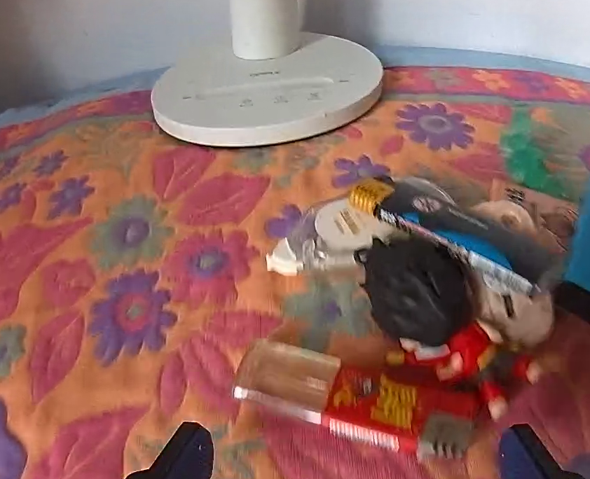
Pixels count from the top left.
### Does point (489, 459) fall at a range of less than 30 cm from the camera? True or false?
true

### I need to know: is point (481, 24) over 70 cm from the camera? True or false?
false

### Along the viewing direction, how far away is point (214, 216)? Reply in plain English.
Measured from the camera, point (214, 216) is 19.2 cm away.

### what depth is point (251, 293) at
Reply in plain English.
The distance between the lens and point (251, 293) is 16.0 cm.

